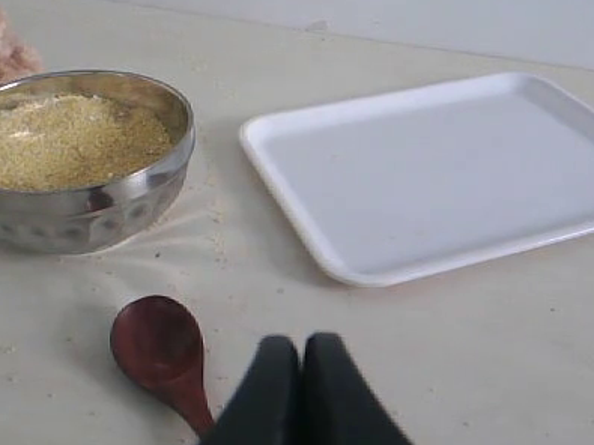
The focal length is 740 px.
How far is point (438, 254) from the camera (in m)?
0.427
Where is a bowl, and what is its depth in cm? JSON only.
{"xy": [87, 220], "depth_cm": 37.4}
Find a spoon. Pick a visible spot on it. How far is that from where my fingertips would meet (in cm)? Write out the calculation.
Where the fingertips would meet: pixel (303, 385), depth: about 12.0 cm
Spoon: pixel (154, 337), depth: about 36.0 cm
Ahead = object depth - fingertip depth = 36.0 - 12.0 = 24.0 cm
Right of the fingertips: about -7.3 cm
Down from the fingertips: about 4.0 cm
Total distance = sqrt(ahead^2 + right^2 + down^2) = sqrt(24.0^2 + (-7.3)^2 + 4.0^2) = 25.4 cm
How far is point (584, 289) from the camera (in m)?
0.407
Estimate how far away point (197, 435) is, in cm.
32.2
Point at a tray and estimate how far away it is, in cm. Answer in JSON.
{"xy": [402, 187], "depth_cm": 48.3}
